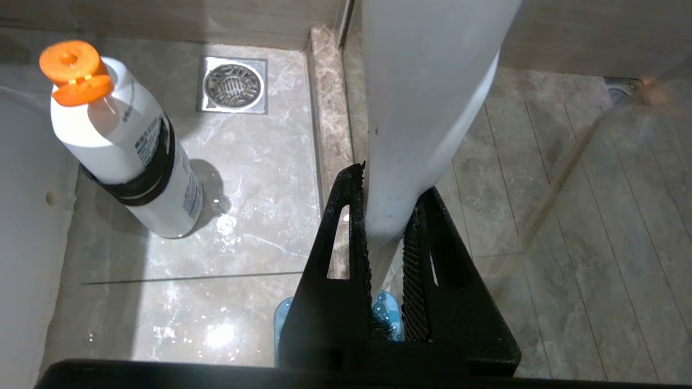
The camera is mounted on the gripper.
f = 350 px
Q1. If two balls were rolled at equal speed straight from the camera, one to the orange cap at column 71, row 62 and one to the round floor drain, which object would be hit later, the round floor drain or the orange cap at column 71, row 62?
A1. the round floor drain

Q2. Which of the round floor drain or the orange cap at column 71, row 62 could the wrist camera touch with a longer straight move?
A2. the round floor drain

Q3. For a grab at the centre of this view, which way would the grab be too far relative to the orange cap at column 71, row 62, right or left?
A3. right

